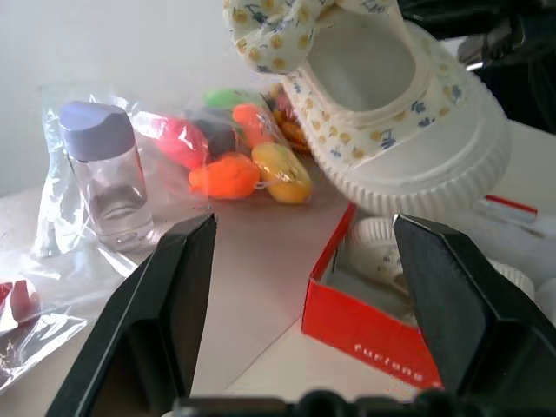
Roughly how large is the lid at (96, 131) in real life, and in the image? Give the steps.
True size: about 4.3 cm
Edge pixels: (93, 103), (100, 159)
Size in pixels = sqrt((100 - 93)^2 + (159 - 103)^2) = 56 px
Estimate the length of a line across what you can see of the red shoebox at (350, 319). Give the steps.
True size: about 7.7 cm
Edge pixels: (317, 338), (396, 295)
Size in pixels = sqrt((396 - 317)^2 + (338 - 295)^2) = 90 px
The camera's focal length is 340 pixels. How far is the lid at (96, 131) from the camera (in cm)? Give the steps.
Distance = focal length * true size / size in pixels = 340 * 4.3 / 56 = 26.1 cm
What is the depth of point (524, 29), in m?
0.138
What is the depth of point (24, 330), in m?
0.238
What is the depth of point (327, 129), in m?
0.169
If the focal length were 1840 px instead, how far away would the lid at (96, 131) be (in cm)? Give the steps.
Distance = focal length * true size / size in pixels = 1840 * 4.3 / 56 = 141.3 cm
